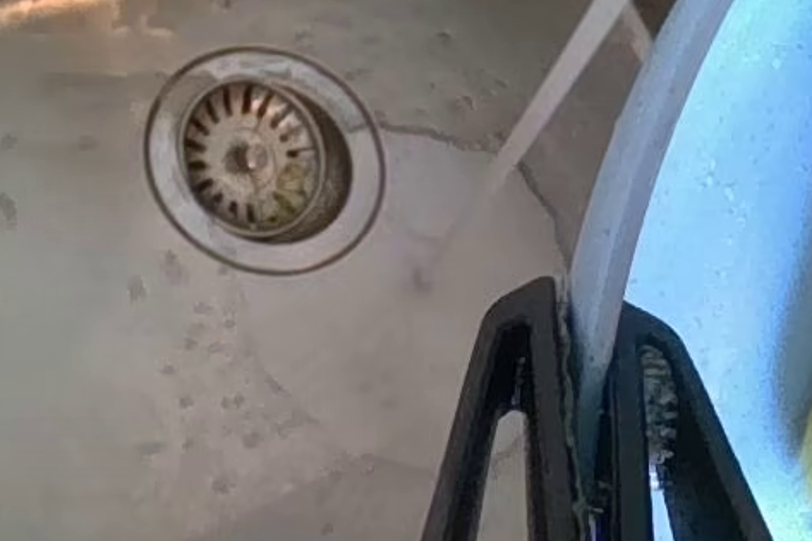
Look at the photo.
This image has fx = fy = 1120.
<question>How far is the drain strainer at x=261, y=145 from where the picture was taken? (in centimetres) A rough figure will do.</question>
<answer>55 centimetres</answer>
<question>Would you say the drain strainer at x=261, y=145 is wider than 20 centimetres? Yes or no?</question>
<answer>no</answer>
